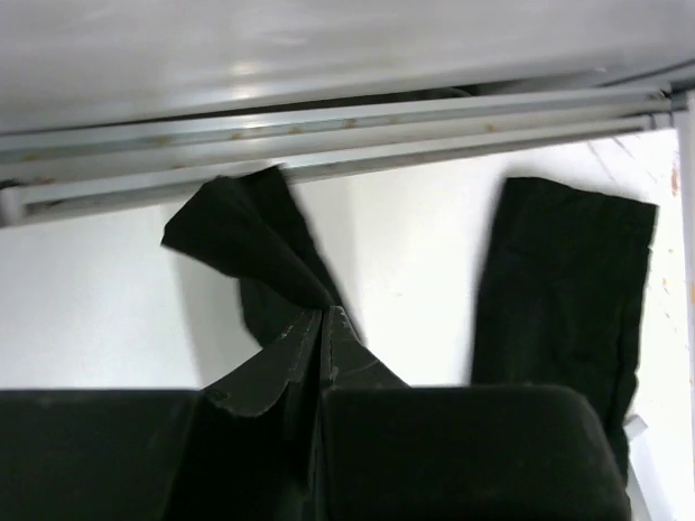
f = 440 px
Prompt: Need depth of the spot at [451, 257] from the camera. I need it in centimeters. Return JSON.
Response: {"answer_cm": 37.9}

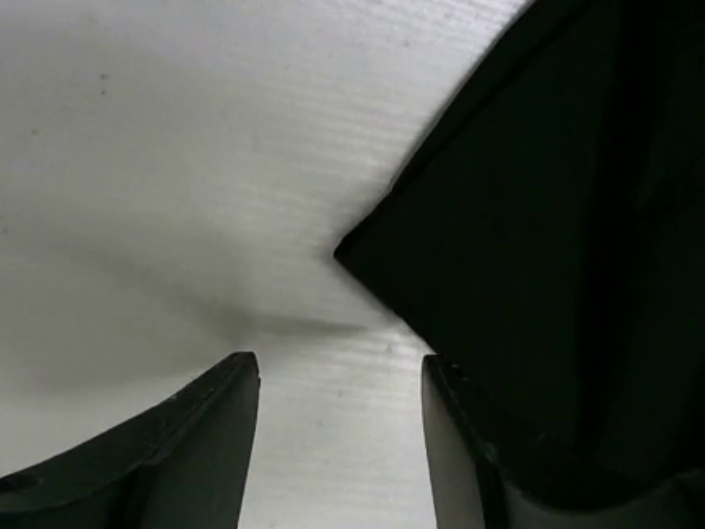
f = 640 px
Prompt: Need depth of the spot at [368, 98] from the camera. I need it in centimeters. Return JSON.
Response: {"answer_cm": 14.0}

